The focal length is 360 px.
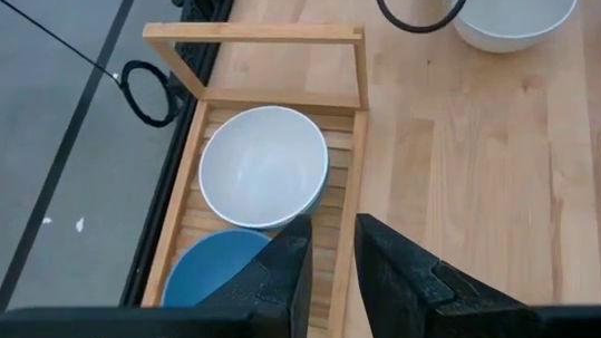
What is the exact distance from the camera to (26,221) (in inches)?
61.15

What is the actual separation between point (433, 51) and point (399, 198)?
0.745 feet

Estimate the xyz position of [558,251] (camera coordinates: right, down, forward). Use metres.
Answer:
(0.294, 0.094, 0.404)

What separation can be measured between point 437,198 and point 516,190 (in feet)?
0.310

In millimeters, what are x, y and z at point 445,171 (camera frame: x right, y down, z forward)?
(187, 3, 461)

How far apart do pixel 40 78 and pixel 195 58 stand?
172.5 centimetres

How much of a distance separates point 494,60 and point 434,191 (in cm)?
21.2

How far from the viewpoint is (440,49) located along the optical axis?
52.0 centimetres

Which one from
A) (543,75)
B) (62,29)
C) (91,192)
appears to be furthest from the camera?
(62,29)

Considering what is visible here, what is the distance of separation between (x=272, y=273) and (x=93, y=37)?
2.208m

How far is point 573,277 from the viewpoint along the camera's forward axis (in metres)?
0.393

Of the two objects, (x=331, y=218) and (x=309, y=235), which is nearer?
(x=309, y=235)

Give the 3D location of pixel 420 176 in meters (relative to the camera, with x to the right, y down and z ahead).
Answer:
(0.156, 0.010, 0.464)

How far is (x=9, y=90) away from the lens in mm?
1845

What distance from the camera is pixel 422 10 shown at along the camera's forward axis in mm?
548

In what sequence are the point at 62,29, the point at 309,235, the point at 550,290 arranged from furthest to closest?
1. the point at 62,29
2. the point at 550,290
3. the point at 309,235

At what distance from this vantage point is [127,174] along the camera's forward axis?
153.2cm

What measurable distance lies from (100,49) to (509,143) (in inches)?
76.97

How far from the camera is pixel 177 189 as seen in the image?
19.92 inches

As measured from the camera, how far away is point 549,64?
47.9 centimetres

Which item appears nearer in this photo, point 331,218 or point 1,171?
point 331,218

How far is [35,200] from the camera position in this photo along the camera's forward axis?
1.583 meters

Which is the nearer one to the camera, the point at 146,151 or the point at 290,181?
the point at 290,181
